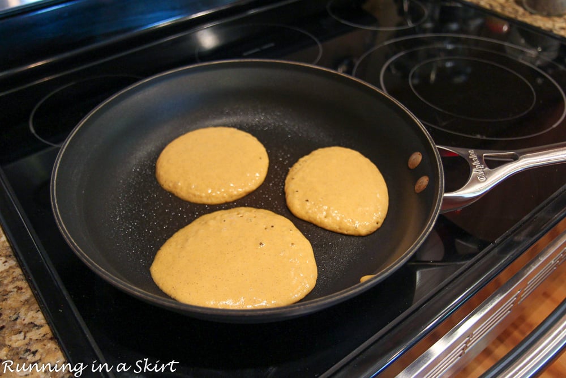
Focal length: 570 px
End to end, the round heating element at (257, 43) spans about 14.9 centimetres.
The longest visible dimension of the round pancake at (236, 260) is 13.5 centimetres.
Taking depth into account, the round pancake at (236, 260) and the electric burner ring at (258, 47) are 31.8 centimetres apart.
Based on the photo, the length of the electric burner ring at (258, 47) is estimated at 14.8 centimetres.
